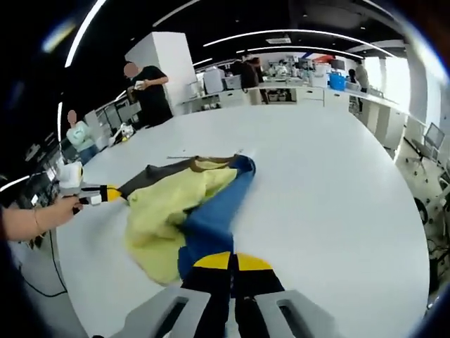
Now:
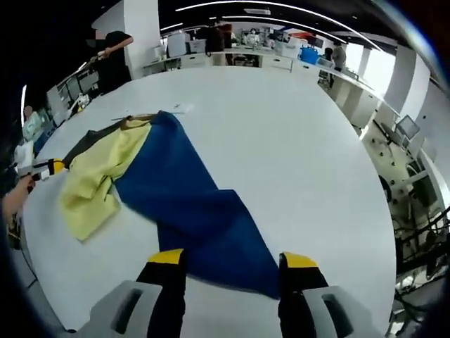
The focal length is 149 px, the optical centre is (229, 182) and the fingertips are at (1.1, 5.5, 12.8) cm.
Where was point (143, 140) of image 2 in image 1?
[228, 183]
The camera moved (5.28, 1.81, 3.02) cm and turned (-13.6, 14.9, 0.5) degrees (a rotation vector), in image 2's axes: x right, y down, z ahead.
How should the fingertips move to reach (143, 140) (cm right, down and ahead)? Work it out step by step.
Same point in image 1: (228, 183)
Lens distortion: too large to triangulate
Depth: about 21.8 cm
Right of the camera: about -14.8 cm
Down from the camera: about -7.2 cm
From the fingertips = (right, down, depth) - fingertips = (-14.8, -7.2, 21.8) - (1.1, 5.5, 12.8) = (-15.9, -12.7, 9.0) cm
Would closing now pinch that exact spot? no
